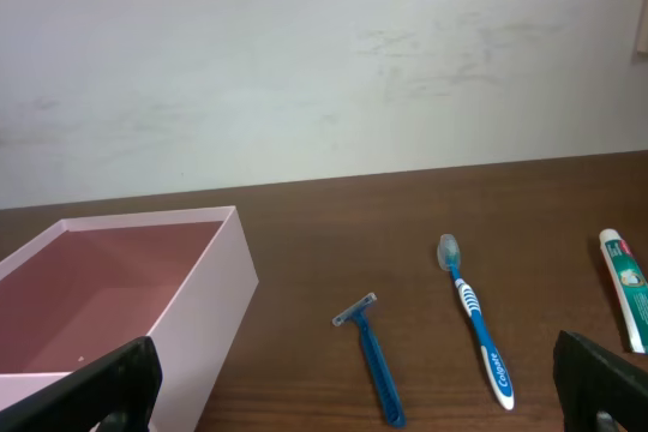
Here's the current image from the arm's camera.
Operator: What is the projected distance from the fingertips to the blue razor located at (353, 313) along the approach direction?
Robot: 20.6 cm
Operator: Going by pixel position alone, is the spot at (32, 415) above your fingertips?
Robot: no
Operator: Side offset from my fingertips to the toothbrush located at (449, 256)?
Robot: 10.1 cm right
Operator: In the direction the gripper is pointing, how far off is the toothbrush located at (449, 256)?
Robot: 26.2 cm
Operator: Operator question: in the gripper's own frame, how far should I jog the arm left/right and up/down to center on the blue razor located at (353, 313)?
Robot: 0.5 cm right; 15.2 cm down
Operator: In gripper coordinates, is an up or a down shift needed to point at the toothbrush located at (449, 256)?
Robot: down
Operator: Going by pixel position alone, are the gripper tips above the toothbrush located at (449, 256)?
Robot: no
